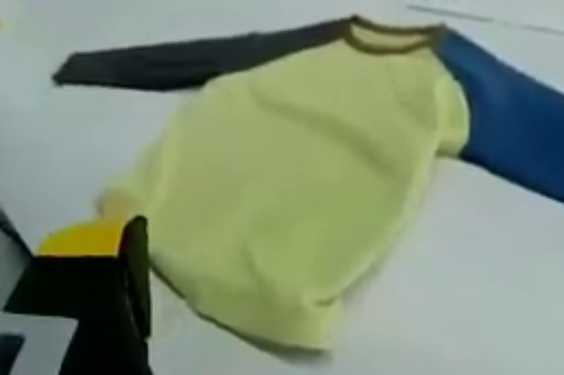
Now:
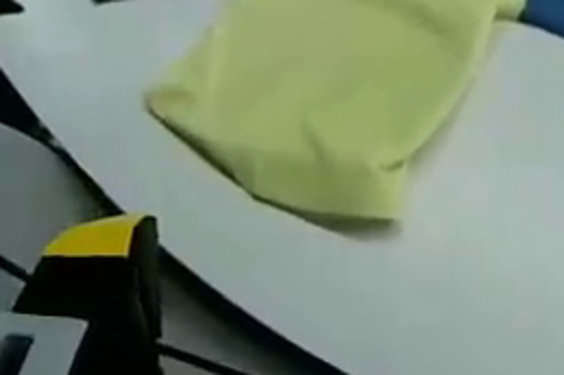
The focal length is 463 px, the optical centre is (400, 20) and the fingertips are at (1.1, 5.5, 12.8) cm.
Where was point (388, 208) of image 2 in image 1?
[320, 339]
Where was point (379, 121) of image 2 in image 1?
[315, 254]
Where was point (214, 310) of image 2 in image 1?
out of view
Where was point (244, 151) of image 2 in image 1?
[189, 269]
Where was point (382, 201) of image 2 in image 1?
[314, 333]
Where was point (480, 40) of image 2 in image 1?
[419, 178]
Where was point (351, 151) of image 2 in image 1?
[287, 282]
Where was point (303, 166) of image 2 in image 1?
[243, 291]
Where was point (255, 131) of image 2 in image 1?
[200, 252]
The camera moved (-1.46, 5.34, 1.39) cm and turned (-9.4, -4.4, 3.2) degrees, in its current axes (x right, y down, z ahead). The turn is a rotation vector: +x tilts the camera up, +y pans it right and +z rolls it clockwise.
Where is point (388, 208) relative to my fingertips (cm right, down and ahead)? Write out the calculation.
In image 1: (320, 339)
Lens distortion: too large to triangulate
Depth by eye ≈ 27.1 cm
Right of the camera ≈ -0.8 cm
Down from the camera ≈ 11.7 cm
Offset = (right, down, depth) - fingertips = (-0.8, 11.7, 27.1) - (1.1, 5.5, 12.8) = (-1.9, 6.2, 14.3) cm
Is that point where the fingertips would close? no
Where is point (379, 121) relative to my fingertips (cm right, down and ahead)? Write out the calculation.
In image 1: (315, 254)
Lens distortion: too large to triangulate
Depth by eye ≈ 33.3 cm
Right of the camera = (x - centre x) * depth / focal length = (379 - 400) * 33.3 / 463 = -1.5 cm
Down from the camera = (y - centre y) * depth / focal length = (121 - 20) * 33.3 / 463 = 7.3 cm
Offset = (right, down, depth) - fingertips = (-1.5, 7.3, 33.3) - (1.1, 5.5, 12.8) = (-2.6, 1.8, 20.5) cm
Is that point where the fingertips would close? no
